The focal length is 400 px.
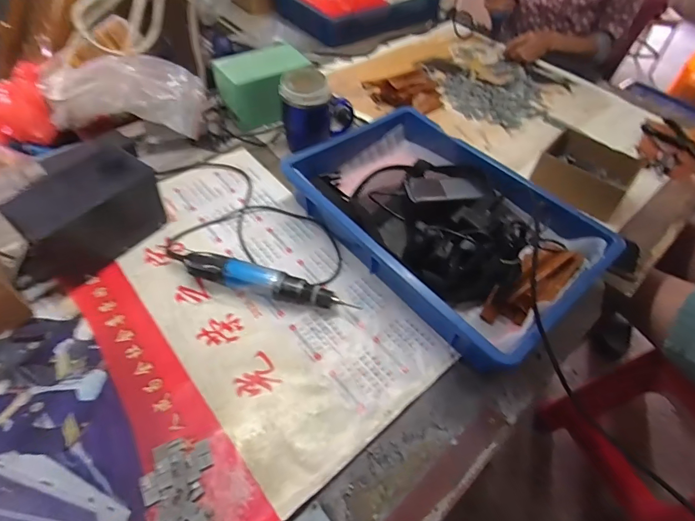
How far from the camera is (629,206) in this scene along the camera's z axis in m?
0.702

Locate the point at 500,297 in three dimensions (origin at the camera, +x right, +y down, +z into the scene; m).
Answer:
(0.205, 0.049, 0.526)

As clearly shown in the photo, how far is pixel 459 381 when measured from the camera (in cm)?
48.4

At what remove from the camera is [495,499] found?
1032 millimetres

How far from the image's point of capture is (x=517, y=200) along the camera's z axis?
0.611 meters

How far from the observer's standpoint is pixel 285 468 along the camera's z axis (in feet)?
1.383

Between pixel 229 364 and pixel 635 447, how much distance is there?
1013mm

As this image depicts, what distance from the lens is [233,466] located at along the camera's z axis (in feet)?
1.395

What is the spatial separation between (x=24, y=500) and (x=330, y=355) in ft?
1.072

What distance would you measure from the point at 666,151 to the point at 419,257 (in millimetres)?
692

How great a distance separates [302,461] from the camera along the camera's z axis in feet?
1.391

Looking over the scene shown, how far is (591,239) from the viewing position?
0.553 meters

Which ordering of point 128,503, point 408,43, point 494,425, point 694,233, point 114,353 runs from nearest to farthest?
point 128,503, point 494,425, point 114,353, point 694,233, point 408,43

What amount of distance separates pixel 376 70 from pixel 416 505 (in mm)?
899

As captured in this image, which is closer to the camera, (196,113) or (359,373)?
(359,373)

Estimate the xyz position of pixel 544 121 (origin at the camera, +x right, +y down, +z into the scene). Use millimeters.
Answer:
(442, -313, 864)

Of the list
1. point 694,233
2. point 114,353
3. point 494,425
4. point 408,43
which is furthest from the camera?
point 408,43

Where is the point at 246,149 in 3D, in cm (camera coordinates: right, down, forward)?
(-19.0, -21.2, 75.6)

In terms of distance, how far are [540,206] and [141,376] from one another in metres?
0.584

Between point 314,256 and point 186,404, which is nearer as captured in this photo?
point 186,404

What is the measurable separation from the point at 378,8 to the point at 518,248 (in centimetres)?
87.1

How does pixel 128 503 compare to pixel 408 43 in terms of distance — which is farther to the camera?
pixel 408 43

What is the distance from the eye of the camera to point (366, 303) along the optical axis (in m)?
0.554
